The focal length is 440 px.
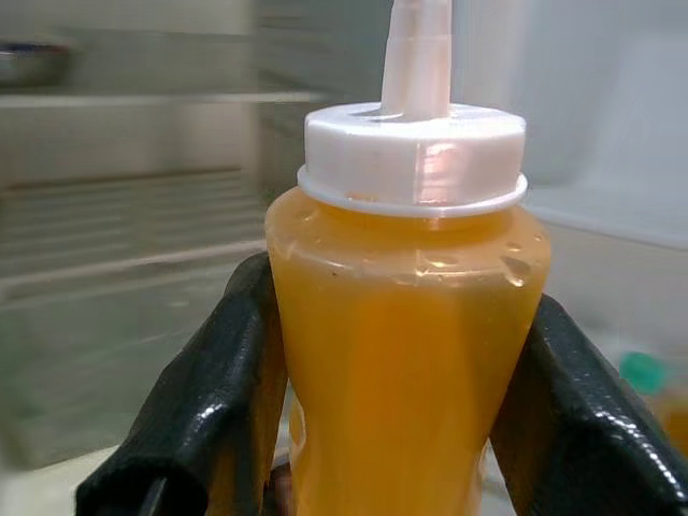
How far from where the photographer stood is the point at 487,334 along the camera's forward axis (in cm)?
6.1

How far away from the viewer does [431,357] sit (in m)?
0.06

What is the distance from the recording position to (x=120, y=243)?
44.1cm

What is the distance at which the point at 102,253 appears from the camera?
0.42 meters

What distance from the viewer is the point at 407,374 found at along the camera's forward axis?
6.2 cm

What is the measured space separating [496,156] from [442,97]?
12mm

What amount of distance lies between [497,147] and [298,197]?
0.03 metres

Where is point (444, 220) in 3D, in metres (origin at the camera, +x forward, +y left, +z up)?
(0.060, -0.014, 0.005)

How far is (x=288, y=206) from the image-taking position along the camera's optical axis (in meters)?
0.07

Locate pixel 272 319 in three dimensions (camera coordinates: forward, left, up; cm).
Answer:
(7.0, 1.1, -1.1)

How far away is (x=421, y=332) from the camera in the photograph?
0.06 m

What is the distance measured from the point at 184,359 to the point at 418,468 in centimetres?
4.2

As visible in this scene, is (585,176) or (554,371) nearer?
(554,371)

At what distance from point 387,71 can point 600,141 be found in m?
0.26

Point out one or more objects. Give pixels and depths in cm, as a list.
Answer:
- orange sauce squeeze bottle [402,356]: 6.1 cm

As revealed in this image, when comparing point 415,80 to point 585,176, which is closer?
point 415,80

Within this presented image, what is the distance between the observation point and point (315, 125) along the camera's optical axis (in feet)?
0.21
